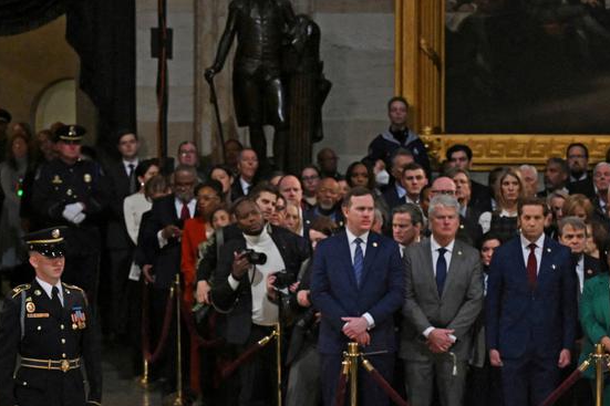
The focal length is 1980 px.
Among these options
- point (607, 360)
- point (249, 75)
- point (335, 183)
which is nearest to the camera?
point (607, 360)

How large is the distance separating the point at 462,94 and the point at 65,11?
3.87 meters

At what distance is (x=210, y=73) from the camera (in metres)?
18.2

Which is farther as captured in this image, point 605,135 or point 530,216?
point 605,135

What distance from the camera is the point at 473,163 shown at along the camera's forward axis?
18.8m

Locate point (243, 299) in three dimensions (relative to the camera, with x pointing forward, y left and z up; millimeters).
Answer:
(12724, 398, -619)

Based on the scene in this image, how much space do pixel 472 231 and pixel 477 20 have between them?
20.0 ft

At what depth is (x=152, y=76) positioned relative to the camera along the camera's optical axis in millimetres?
19184

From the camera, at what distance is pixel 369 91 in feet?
63.1

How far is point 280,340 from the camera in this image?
12.7 m

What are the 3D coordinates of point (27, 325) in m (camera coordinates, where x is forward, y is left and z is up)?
(10.07, 1.41, -0.62)

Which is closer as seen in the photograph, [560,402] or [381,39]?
[560,402]

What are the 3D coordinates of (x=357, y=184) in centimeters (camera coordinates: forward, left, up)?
(1501, -40, 14)

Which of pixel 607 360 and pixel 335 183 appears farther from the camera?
pixel 335 183

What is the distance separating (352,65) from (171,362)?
16.7 ft

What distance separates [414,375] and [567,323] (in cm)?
97

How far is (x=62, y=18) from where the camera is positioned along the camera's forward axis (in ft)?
79.2

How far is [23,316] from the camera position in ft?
33.1

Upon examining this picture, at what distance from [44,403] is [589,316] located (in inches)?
133

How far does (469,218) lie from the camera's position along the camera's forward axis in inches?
564

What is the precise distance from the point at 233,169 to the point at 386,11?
12.6ft

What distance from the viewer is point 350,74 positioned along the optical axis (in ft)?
63.1

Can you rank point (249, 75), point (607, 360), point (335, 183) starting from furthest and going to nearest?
point (249, 75) > point (335, 183) > point (607, 360)
